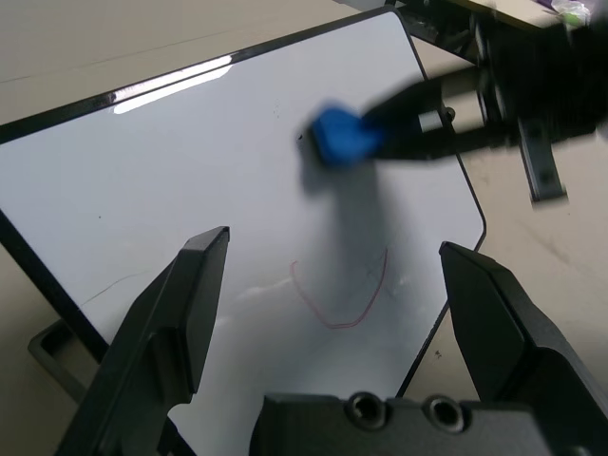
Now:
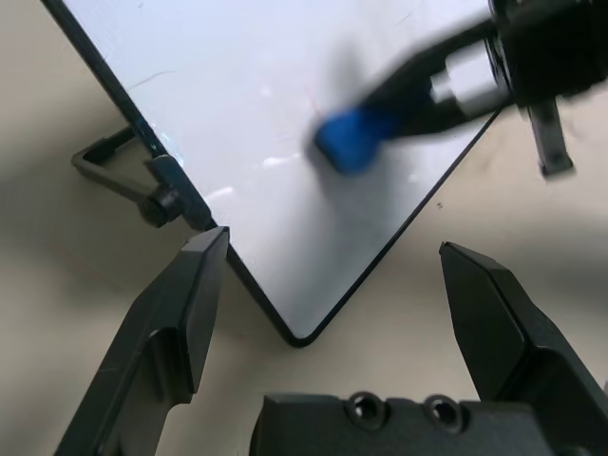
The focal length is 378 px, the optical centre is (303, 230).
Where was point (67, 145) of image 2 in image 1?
[27, 326]
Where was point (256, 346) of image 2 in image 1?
out of view
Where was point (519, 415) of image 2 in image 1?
on the gripper
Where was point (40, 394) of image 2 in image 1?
out of view
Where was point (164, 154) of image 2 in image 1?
hidden
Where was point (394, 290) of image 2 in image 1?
out of view
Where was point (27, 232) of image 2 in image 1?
out of view
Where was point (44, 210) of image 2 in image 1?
out of view
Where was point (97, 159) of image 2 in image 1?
[58, 339]
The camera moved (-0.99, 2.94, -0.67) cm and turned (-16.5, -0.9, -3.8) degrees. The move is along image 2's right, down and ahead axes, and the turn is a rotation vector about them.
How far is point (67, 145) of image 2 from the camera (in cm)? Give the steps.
In image 1: (27, 326)
Lens distortion: small
Without the rotation = (27, 326) rotated by (16.5, 0.9, 3.8) degrees = (40, 197)
Disparity in y = 197 - 145 = 52 px
Pixels from centre = 197 - 230 = -33 px
Depth = (focal length × move down - pixels from centre × move ahead) / disparity = (378 × 2.94 - (-33) × (-0.67)) / 52 = (1111.32 - 22.11) / 52 = 1089.21 / 52 = 20.9 cm
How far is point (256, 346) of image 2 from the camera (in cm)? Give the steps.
In image 1: out of view, so can't triangulate
Depth ≈ 19.3 cm
